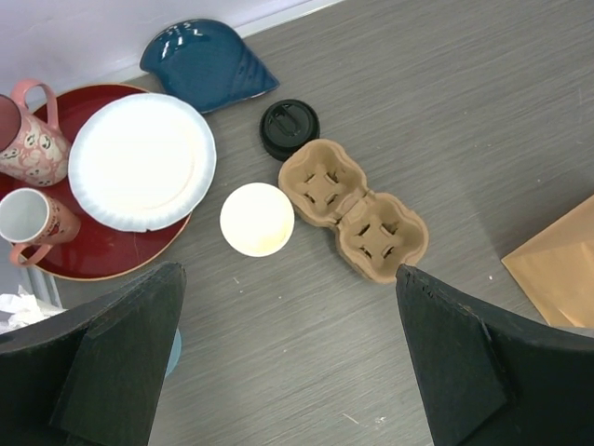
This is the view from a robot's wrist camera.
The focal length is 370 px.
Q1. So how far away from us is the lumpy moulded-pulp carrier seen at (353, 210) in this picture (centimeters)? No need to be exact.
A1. Maybe 48 centimeters.

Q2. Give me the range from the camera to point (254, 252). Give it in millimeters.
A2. Estimated at 430 millimeters.

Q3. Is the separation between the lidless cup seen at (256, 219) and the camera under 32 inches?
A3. Yes

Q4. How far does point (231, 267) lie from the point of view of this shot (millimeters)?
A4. About 529 millimeters.

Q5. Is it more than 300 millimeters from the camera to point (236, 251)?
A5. Yes

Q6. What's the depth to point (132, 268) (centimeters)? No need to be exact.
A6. About 50 centimeters.

